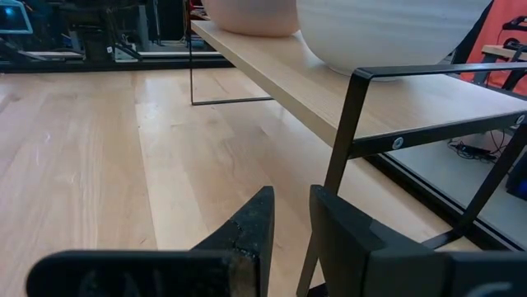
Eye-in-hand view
(1) To line the hand up with the white bowl at <363, 33>, how far left or right, and how far up or down?
Solution: Right 2.4 inches and up 2.7 inches
(2) To line the hand up with the pink bowl at <257, 17>, how far left or right, and how far up or down?
Solution: Left 0.8 inches and up 3.7 inches
(3) What distance separates the white bowl at <363, 33> from the camera?
Solution: 7.6 inches
